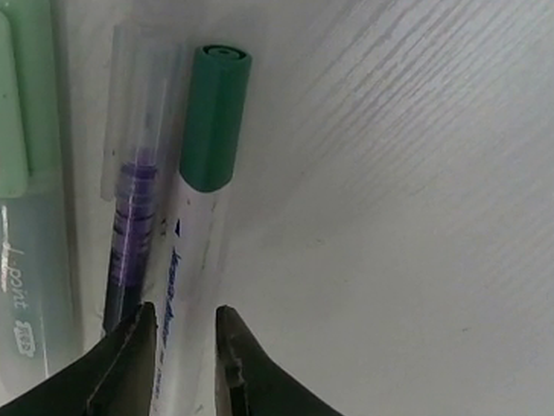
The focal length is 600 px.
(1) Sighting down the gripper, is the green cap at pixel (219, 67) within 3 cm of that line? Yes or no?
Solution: no
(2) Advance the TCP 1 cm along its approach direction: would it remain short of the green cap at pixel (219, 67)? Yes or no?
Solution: yes
